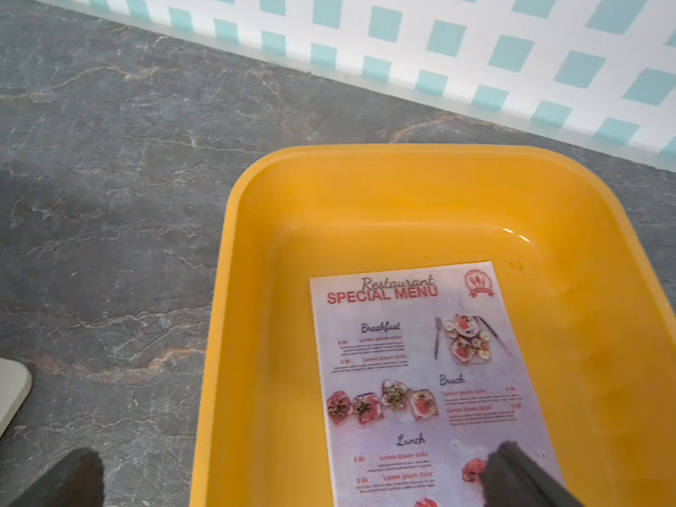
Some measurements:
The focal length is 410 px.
- Judging by the picture, is the yellow tray seen at (665, 401) right of the gripper or left of it?
- right
- If we drive the gripper forward 19 cm, do the fingertips go past the point where they'd be even with the yellow tray seen at (665, 401)?
- yep
